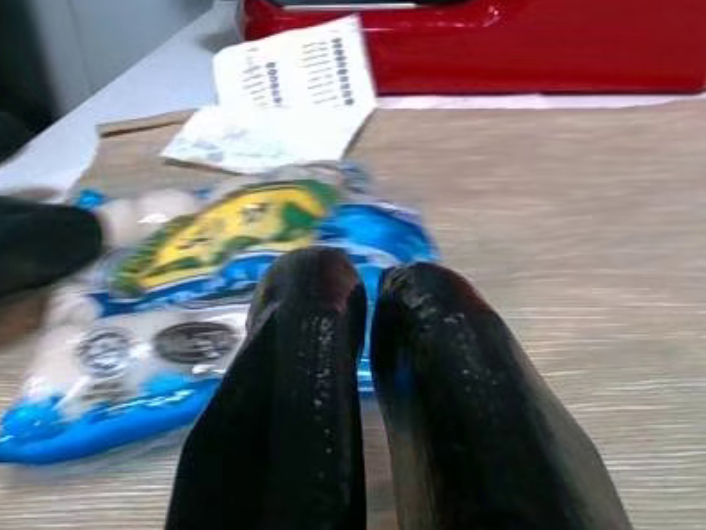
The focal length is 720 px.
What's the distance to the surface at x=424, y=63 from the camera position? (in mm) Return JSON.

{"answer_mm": 350}

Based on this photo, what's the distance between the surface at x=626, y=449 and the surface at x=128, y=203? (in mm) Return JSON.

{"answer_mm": 158}

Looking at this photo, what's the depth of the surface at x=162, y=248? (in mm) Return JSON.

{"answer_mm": 193}

